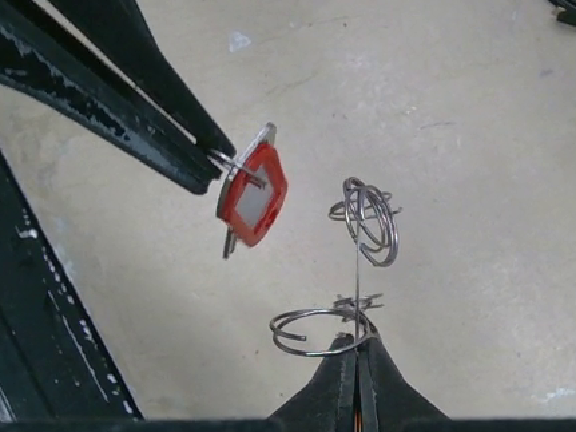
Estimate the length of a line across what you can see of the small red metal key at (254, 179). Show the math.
Real size ≈ 2.8 cm
Opposite edges: (243, 244), (264, 127)
Size in pixels = √((264 - 243)² + (244 - 127)²) = 119 px
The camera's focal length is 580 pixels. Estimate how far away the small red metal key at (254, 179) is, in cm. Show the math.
Depth = focal length × real size / size in pixels = 580 × 2.8 / 119 = 13.6 cm
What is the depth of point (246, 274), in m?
0.39
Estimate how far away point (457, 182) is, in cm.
41.6
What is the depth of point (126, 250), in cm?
38.4
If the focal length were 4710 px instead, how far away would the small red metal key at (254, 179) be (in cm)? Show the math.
Depth = focal length × real size / size in pixels = 4710 × 2.8 / 119 = 110.8 cm
